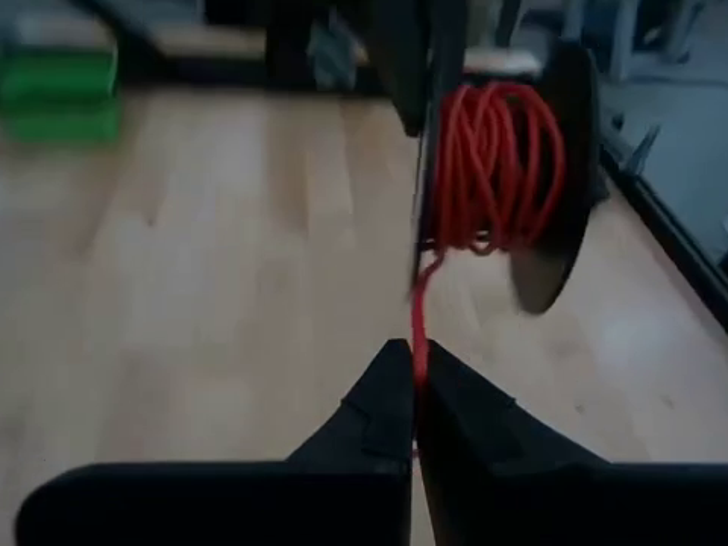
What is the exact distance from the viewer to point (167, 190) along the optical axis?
17.82 inches

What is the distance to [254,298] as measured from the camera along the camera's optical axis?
375mm

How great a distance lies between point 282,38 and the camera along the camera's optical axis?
573 mm

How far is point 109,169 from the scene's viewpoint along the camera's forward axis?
464 mm

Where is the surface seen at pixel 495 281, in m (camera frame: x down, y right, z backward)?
(0.007, 0.112, -0.419)

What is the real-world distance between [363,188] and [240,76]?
235 millimetres

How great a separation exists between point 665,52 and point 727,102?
140.1 centimetres

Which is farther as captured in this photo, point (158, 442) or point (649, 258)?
point (649, 258)

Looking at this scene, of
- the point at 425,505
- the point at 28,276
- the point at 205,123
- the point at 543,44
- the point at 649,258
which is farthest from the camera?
the point at 543,44

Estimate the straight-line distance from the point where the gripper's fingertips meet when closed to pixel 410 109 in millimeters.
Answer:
69

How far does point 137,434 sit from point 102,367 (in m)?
0.057

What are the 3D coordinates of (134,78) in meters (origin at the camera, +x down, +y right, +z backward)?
(-0.226, -0.266, -0.569)

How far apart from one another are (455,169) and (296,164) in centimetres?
41.1

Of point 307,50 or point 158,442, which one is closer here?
point 158,442

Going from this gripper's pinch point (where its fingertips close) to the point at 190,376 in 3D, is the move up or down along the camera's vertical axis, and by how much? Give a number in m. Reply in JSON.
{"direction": "down", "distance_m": 0.049}

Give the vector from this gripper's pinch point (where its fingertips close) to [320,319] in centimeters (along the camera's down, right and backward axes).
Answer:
(1.6, -4.3, -25.9)

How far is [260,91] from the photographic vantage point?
603 mm

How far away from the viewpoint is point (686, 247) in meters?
0.454

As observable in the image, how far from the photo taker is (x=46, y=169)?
0.453 metres

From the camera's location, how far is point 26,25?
641mm

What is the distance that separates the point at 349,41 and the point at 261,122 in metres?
0.163

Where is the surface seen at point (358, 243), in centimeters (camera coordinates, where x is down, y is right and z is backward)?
(-2.6, -0.4, -43.2)

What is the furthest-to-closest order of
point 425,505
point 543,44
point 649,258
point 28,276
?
1. point 543,44
2. point 649,258
3. point 28,276
4. point 425,505

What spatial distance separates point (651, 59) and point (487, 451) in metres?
2.221

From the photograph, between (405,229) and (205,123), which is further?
(205,123)

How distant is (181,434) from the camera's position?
29.4 cm

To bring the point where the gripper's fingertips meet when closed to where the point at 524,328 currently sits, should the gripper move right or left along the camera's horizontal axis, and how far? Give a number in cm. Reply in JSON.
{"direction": "right", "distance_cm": 11.5}
